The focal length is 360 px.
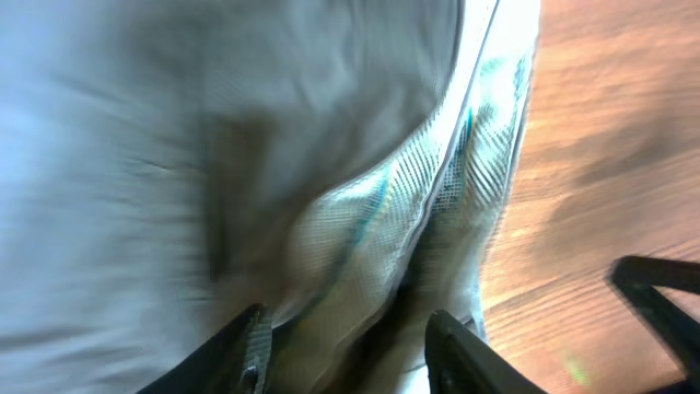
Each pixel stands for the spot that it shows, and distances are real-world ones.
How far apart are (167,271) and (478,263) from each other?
0.19m

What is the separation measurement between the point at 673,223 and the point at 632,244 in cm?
3.4

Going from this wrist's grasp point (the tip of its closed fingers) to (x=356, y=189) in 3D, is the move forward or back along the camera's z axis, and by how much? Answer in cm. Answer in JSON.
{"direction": "forward", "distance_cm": 10.3}

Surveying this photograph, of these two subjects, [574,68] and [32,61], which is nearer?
[32,61]

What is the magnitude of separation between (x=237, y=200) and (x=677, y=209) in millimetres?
312

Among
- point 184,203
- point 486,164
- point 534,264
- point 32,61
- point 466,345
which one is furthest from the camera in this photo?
point 534,264

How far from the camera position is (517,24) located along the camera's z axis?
0.580ft

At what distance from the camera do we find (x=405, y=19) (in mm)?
165

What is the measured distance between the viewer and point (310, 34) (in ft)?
0.52

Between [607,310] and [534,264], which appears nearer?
[534,264]

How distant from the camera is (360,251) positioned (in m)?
0.21

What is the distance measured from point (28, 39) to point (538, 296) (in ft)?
1.08

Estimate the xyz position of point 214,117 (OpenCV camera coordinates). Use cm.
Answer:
(-6.4, -3.8, 16.5)

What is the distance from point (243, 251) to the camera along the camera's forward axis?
0.20 metres

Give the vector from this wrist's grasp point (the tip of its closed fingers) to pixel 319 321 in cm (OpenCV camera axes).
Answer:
(-2.0, 4.7, 13.8)

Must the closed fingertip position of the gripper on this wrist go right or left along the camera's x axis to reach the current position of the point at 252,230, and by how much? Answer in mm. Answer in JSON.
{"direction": "left", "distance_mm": 53}

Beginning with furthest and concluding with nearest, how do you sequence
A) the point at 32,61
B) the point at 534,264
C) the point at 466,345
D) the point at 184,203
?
1. the point at 534,264
2. the point at 184,203
3. the point at 32,61
4. the point at 466,345

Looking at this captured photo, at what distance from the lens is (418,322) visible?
24.8 centimetres

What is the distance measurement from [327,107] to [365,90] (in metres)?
0.02

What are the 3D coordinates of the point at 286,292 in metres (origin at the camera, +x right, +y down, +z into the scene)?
(-0.040, 0.058, 0.218)

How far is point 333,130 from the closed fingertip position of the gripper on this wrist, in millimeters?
110

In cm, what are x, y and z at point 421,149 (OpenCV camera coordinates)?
(3.8, -2.7, 19.4)

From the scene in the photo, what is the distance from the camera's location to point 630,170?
23.5cm

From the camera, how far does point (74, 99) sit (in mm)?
150

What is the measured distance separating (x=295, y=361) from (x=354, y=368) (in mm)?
45

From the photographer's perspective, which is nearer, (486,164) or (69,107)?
(69,107)

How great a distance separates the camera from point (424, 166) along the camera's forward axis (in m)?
0.20
